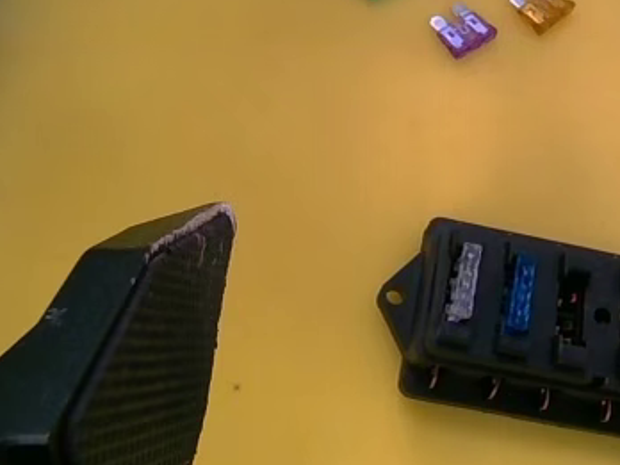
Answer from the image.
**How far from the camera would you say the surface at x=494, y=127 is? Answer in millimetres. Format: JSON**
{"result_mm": 219}

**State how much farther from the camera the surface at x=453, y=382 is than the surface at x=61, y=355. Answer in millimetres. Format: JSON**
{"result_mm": 120}

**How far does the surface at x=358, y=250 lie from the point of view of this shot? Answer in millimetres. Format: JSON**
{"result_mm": 206}

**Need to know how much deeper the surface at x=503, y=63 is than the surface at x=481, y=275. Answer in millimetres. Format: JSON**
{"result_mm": 44}

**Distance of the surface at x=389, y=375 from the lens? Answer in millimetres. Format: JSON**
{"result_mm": 198}

